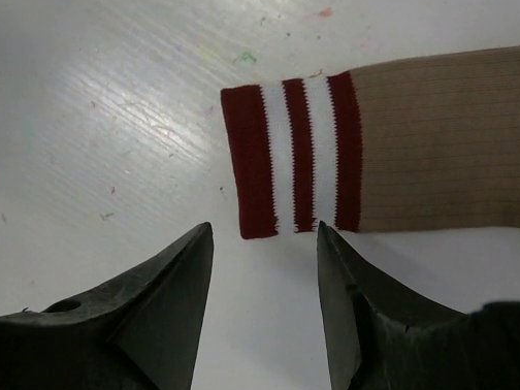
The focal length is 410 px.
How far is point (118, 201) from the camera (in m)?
0.21
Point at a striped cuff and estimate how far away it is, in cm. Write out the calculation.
Position in the image: (293, 129)
Endpoints: (287, 81), (306, 230)
Size in the image = sqrt((306 - 287)**2 + (230 - 81)**2) = 150 px
Physical size ~ 7.2 cm
Depth = focal length * physical size / size in the image = 410 * 7.2 / 150 = 19.7 cm
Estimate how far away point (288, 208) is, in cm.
19.8
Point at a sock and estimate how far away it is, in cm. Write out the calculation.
Position in the image: (479, 137)
Endpoints: (410, 59), (410, 229)
Size in the image = 229 - 59 = 170 px
Physical size ~ 7.8 cm
Depth = focal length * physical size / size in the image = 410 * 7.8 / 170 = 18.8 cm
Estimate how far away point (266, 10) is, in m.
0.18
